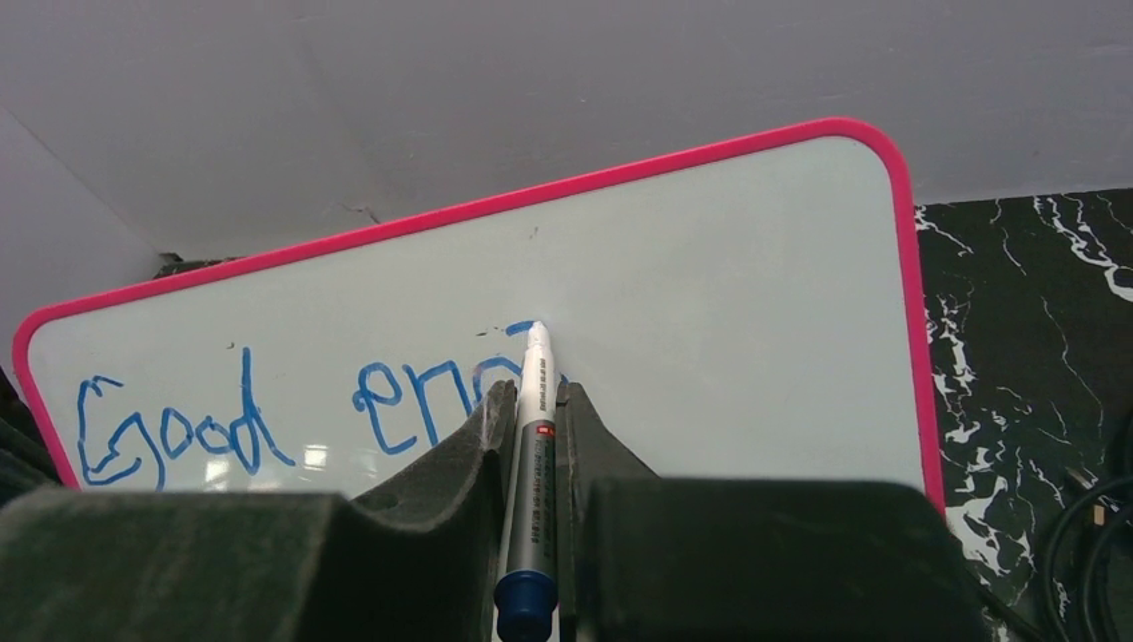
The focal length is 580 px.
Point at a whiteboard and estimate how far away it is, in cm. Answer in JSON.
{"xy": [273, 371], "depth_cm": 22.3}
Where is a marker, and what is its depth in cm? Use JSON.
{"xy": [525, 587], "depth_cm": 8.5}
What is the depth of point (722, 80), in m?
0.470
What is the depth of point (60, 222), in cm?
70.0
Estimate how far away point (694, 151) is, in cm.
19.2
